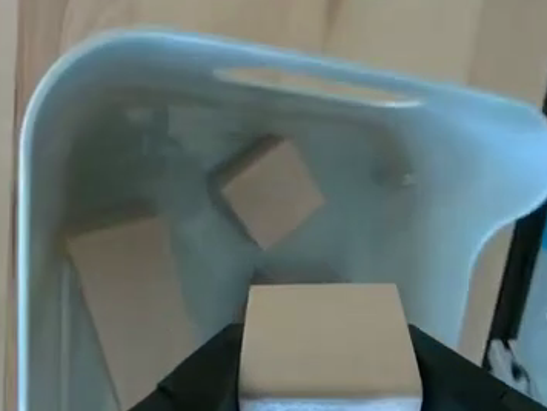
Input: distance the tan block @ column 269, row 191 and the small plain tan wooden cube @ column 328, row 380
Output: approximately 11.1 cm
